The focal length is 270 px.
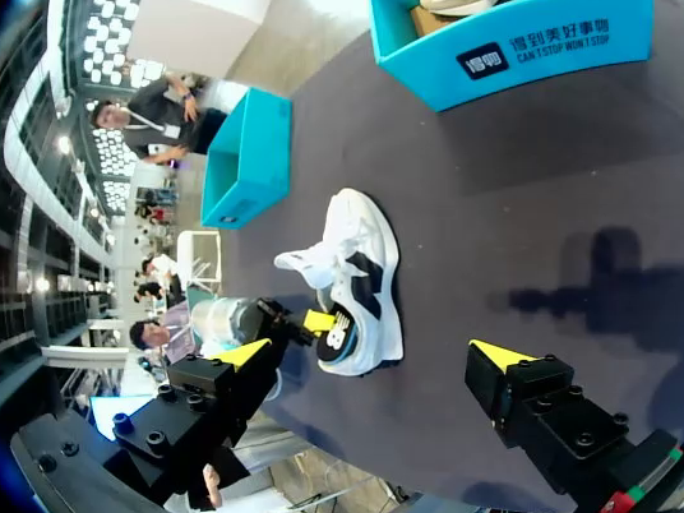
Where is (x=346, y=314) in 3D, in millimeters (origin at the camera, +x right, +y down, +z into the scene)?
(5, 81, 369)

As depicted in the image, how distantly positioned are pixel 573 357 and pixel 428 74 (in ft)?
1.265

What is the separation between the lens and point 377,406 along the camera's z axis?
425 millimetres

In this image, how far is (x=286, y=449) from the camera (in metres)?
1.459

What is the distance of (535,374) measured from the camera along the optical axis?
6.3 centimetres

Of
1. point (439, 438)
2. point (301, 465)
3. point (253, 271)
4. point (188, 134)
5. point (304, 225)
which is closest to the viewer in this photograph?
point (439, 438)

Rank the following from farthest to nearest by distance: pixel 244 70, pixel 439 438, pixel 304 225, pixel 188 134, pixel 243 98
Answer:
pixel 244 70
pixel 188 134
pixel 243 98
pixel 304 225
pixel 439 438

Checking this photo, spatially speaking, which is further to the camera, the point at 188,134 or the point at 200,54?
the point at 200,54

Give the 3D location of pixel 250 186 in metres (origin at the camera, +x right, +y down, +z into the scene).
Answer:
(-0.216, -0.160, 0.590)

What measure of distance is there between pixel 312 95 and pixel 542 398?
2.392 feet

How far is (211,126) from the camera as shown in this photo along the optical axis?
1.539m

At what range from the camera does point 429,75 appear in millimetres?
264

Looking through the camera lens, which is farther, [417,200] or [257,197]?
[257,197]

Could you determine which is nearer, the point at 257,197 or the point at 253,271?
the point at 257,197

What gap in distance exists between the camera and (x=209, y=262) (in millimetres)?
3309

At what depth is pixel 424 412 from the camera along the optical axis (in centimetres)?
35.4

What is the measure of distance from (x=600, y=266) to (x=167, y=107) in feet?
6.604

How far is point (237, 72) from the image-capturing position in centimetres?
417.0

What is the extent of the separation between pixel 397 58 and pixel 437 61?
0.156ft

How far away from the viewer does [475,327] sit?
0.306 meters

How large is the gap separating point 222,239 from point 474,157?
99.7 cm

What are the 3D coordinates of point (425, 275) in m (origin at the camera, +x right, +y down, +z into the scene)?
(0.117, 0.027, 0.365)

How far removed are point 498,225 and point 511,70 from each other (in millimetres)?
205
